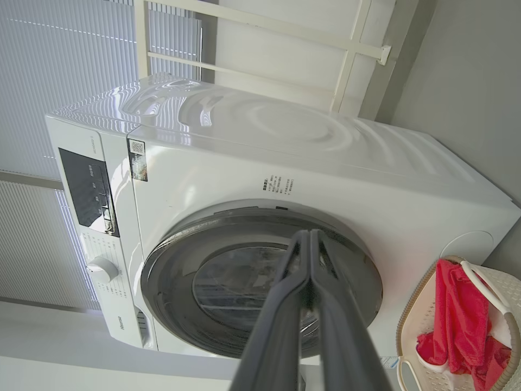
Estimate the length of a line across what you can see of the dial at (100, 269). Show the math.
Physical size ≈ 5.2 cm
Edges: (92, 260), (110, 279)
Size in pixels = √((110 − 92)² + (279 − 260)²) = 26 px
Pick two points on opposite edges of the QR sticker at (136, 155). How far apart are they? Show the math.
Physical size ≈ 6.4 cm
Edges: (135, 139), (139, 180)
Size in pixels = √((139 − 135)² + (180 − 139)²) = 41 px
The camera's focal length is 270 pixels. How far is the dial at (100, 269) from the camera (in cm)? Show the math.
Distance from the camera = focal length × physical size ÷ size in pixels = 270 × 5.2 ÷ 26 = 54.0 cm
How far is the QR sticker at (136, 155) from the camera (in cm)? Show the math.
Distance from the camera = focal length × physical size ÷ size in pixels = 270 × 6.4 ÷ 41 = 42.1 cm
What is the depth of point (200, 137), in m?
0.427
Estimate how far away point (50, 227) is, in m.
1.549
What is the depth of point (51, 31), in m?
1.045
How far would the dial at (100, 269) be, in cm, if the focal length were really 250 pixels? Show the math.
Distance from the camera = focal length × physical size ÷ size in pixels = 250 × 5.2 ÷ 26 = 50.0 cm
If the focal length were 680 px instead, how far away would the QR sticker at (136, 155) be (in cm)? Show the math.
Distance from the camera = focal length × physical size ÷ size in pixels = 680 × 6.4 ÷ 41 = 106.1 cm
